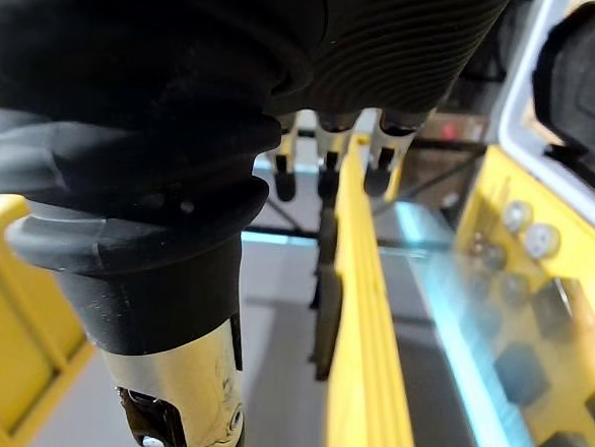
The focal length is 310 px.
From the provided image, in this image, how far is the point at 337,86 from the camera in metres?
0.08

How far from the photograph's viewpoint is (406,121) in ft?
0.34

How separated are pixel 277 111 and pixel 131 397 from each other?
83mm

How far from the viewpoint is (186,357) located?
7.0cm

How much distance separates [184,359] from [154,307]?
0.02 meters

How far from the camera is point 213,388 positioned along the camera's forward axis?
3.07 inches

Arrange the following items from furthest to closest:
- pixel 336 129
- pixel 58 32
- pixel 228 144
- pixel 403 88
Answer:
pixel 336 129 → pixel 403 88 → pixel 228 144 → pixel 58 32

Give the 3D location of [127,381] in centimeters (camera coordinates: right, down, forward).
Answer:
(-4.0, 3.8, 7.1)

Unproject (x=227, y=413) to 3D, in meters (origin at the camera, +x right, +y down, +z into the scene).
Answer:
(-0.019, 0.053, 0.084)

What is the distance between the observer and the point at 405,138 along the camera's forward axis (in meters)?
0.12

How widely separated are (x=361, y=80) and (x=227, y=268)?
58 mm

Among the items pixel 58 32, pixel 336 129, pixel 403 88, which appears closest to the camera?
pixel 58 32

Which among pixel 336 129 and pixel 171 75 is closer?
pixel 171 75

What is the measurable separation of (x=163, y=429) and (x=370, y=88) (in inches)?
4.07

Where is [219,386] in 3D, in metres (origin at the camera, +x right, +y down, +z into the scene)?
(-0.020, 0.043, 0.079)

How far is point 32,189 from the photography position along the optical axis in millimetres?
50

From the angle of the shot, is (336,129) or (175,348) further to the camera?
(336,129)

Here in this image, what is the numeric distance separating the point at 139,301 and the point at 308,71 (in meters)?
0.06

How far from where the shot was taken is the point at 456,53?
75mm

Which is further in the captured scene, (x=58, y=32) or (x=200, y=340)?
(x=200, y=340)

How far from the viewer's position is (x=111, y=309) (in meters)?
0.06

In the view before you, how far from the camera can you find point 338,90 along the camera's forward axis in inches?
3.24
